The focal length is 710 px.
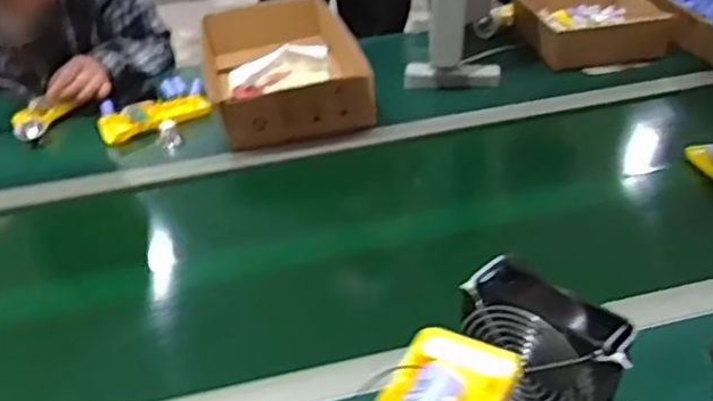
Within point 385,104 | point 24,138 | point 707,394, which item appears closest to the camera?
point 707,394

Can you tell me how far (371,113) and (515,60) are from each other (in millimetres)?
322

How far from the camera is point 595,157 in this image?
182.8 cm

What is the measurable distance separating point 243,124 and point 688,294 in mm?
582

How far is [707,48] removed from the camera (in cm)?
112.7

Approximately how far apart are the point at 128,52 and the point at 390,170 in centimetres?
49.5

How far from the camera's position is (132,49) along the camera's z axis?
4.145ft

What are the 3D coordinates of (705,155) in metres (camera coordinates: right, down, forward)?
(0.423, -0.051, 0.895)

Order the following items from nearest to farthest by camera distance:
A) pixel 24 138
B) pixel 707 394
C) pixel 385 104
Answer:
1. pixel 707 394
2. pixel 24 138
3. pixel 385 104

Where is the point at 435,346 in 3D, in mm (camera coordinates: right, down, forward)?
(34, 64, 304)

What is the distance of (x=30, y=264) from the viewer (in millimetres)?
1172

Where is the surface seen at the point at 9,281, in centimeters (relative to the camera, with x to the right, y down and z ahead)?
(-56.1, 13.3, 112.8)

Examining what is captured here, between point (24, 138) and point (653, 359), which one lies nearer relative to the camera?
point (653, 359)

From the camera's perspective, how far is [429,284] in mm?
1246

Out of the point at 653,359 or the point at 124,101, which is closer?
the point at 653,359

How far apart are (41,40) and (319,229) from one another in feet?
1.903

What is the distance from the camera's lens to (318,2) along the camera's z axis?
1.299m

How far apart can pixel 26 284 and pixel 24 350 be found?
37.3cm

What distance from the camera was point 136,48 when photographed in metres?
1.270

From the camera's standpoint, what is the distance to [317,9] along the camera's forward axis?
4.269 feet

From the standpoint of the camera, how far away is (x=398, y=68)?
45.55 inches

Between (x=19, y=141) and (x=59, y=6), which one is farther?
(x=59, y=6)

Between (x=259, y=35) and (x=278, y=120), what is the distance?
1.339ft
